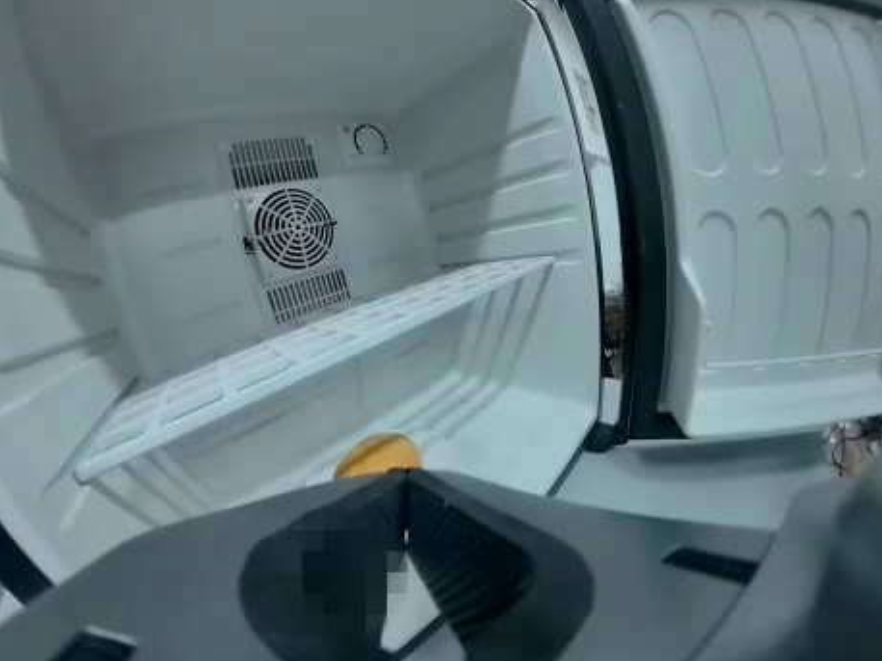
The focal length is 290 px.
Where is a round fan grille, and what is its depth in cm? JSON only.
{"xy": [293, 230], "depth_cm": 27.2}
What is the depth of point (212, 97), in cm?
18.7
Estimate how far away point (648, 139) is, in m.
0.163
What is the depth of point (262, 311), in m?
0.263
